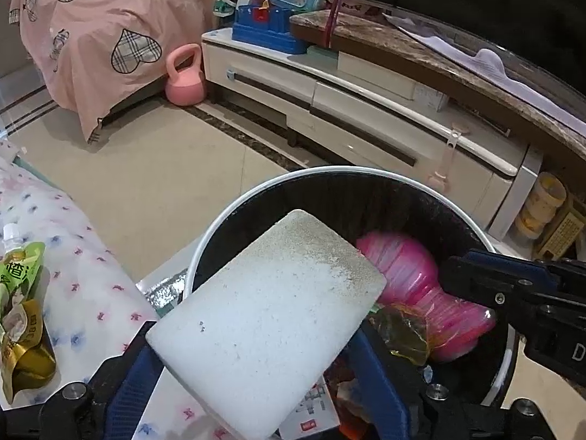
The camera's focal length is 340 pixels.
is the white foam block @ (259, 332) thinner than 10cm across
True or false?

true

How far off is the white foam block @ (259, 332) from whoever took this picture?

~9.8cm

